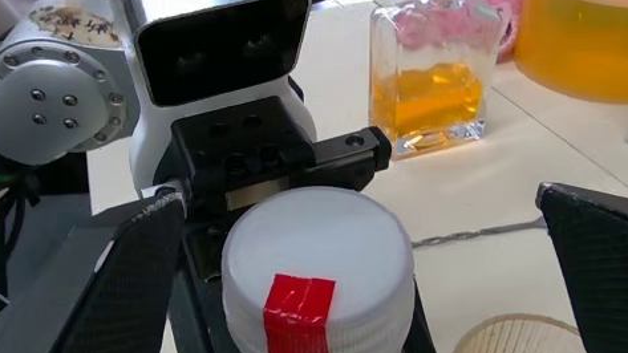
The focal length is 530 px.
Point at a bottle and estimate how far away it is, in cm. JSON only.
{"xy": [319, 288], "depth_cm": 8.7}
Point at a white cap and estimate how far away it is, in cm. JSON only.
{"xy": [310, 246], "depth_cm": 9.5}
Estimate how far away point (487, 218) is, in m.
0.384
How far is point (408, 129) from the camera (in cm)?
42.9
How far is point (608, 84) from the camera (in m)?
0.493
